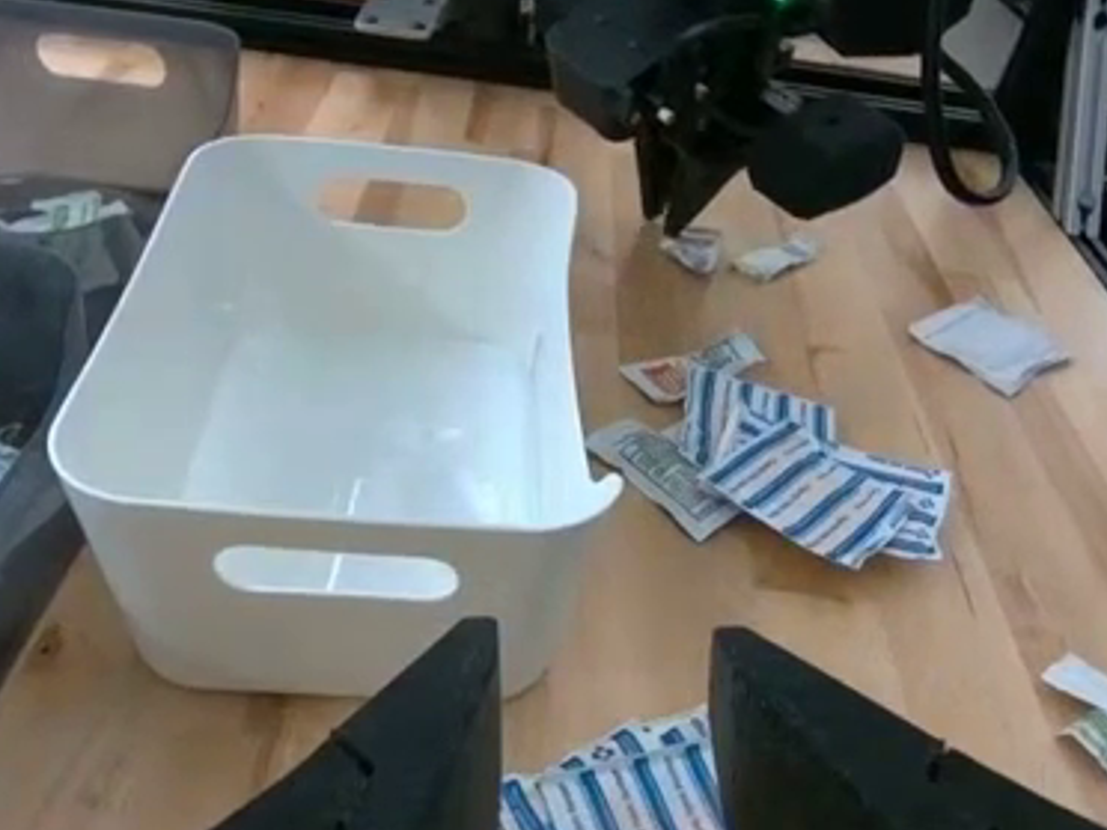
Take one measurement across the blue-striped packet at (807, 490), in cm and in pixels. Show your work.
True span ≈ 6.3 cm
Edge pixels: (739, 449), (889, 540)
Span in the image = √((889 − 739)² + (540 − 449)²) = 175 px
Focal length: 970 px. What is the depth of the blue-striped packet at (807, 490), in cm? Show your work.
Distance = focal length × true span ÷ span in the image = 970 × 6.3 ÷ 175 = 34.9 cm
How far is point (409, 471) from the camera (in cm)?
34.9
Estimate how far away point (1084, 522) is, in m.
0.375
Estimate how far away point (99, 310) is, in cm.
30.8
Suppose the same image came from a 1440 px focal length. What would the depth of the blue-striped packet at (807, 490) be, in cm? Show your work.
Distance = focal length × true span ÷ span in the image = 1440 × 6.3 ÷ 175 = 51.8 cm
